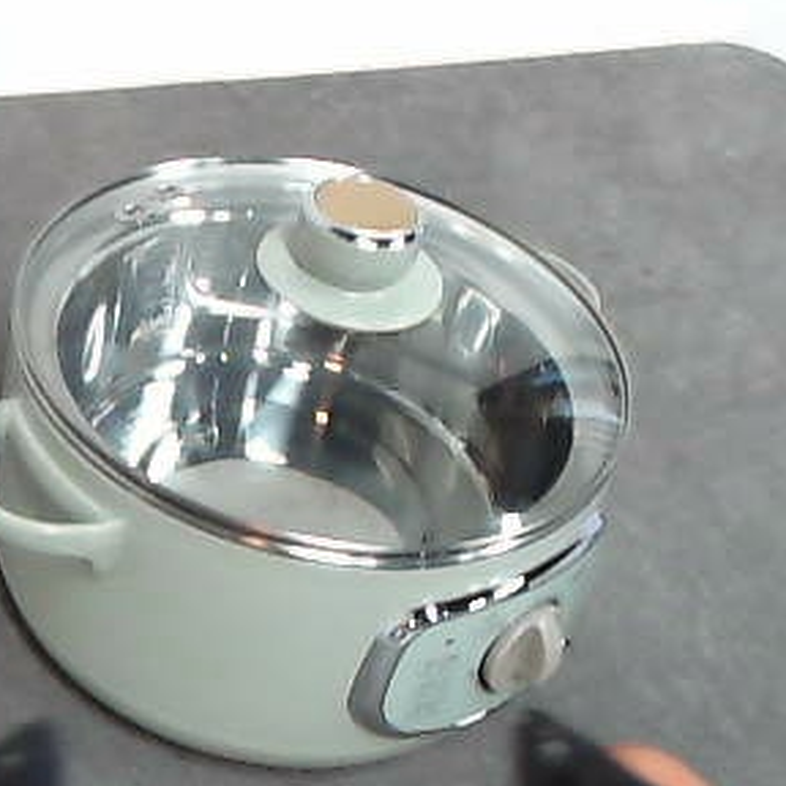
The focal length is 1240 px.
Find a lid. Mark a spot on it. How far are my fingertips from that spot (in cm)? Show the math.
Where the fingertips would meet: at (286, 756), depth ≈ 13.3 cm
Lid: at (350, 416), depth ≈ 59.5 cm
Ahead = object depth − fingertip depth = 59.5 − 13.3 = 46.2 cm
Right of the fingertips ≈ 3.1 cm
Down from the fingertips ≈ -7.0 cm
Straight-line distance = √(ahead² + right² + down²) = √(46.2² + 3.1² + (-7.0)²) = 46.8 cm
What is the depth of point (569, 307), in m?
0.53
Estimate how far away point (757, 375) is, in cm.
76.5
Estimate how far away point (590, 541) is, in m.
0.46
